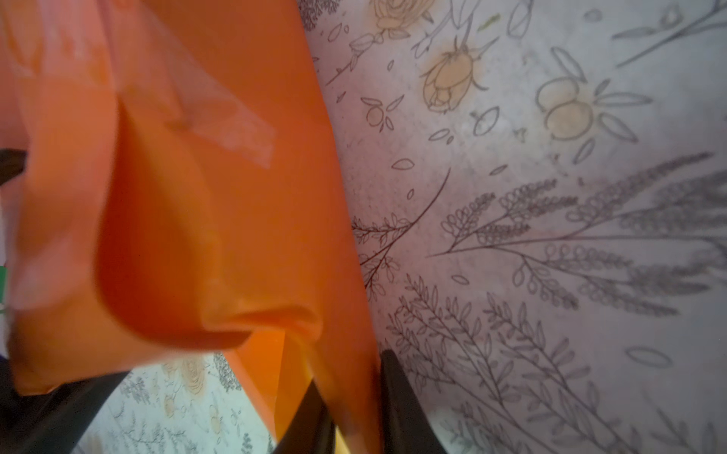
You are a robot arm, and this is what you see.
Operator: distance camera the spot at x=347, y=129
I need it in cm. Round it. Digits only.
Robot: 11
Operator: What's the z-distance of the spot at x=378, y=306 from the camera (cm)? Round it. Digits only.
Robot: 11
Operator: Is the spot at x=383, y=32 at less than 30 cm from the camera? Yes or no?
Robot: yes
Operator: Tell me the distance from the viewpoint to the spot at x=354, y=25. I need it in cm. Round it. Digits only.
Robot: 11
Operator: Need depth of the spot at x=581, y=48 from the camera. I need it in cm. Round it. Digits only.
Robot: 7
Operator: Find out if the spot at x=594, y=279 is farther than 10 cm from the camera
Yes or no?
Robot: no
